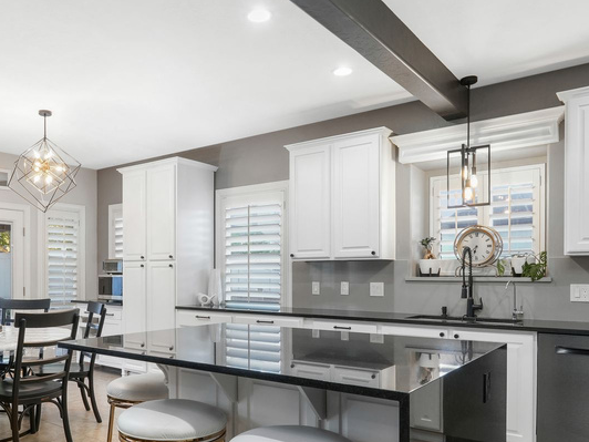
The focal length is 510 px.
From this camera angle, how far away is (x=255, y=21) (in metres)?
3.18

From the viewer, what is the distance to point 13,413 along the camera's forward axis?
294 centimetres

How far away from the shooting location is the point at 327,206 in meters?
4.62

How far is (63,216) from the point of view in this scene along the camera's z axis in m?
6.44

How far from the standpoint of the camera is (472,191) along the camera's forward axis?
389cm

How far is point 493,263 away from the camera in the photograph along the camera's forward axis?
4.27 m

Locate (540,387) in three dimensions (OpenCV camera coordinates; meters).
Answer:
(1.55, 1.08, 3.43)

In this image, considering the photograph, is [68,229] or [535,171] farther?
[68,229]

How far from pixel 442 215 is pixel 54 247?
15.4 feet

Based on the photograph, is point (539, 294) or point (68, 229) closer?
point (539, 294)

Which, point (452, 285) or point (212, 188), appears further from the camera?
point (212, 188)

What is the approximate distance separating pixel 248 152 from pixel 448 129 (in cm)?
210

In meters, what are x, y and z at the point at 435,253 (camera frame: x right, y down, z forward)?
(1.18, 0.30, 4.61)

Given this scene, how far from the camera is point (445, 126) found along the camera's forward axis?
448 cm

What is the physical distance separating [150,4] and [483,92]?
2.72 m

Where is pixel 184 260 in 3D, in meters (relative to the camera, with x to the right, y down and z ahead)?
(-1.19, 0.43, 5.29)

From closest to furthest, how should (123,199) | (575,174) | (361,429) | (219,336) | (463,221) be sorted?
1. (361,429)
2. (219,336)
3. (575,174)
4. (463,221)
5. (123,199)

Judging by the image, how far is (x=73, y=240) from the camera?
21.5ft

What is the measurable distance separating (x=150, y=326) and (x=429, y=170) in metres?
3.20

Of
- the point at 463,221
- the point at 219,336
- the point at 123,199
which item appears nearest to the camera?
the point at 219,336

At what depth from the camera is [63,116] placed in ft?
15.2

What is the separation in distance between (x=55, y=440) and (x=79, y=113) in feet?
9.41

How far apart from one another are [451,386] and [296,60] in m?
2.69
